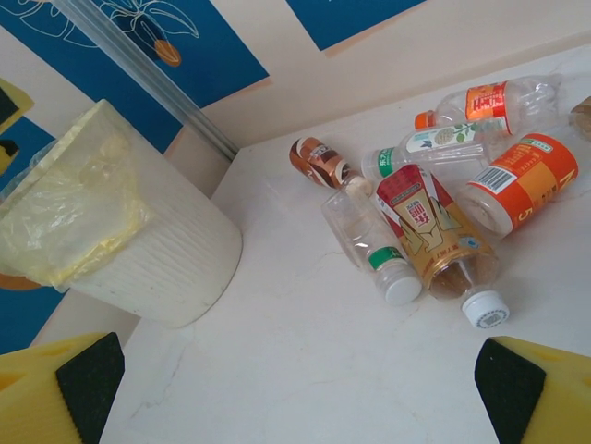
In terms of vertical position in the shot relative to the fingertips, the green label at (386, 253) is further up.
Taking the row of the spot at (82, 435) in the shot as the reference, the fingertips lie above it.
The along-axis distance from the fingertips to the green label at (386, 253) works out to 24 cm.
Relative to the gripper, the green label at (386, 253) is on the right.
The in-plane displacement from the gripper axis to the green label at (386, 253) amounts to 9 cm to the right and 12 cm down.
